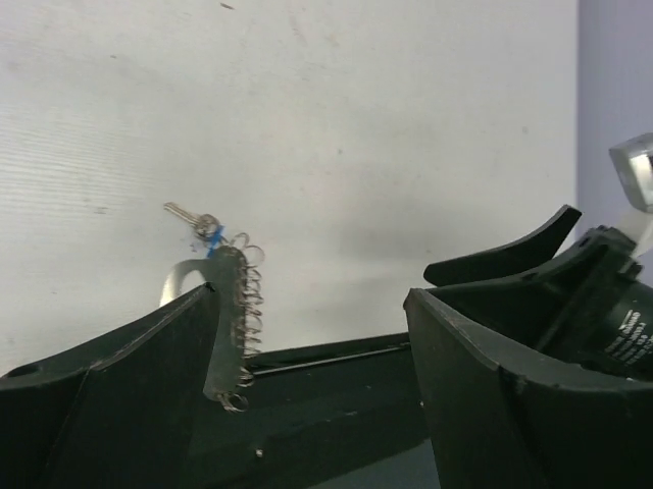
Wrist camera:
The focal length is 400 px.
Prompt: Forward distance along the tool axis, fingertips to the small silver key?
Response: Roughly 17.4cm.

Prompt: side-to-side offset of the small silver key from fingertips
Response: Around 11.0cm to the left.

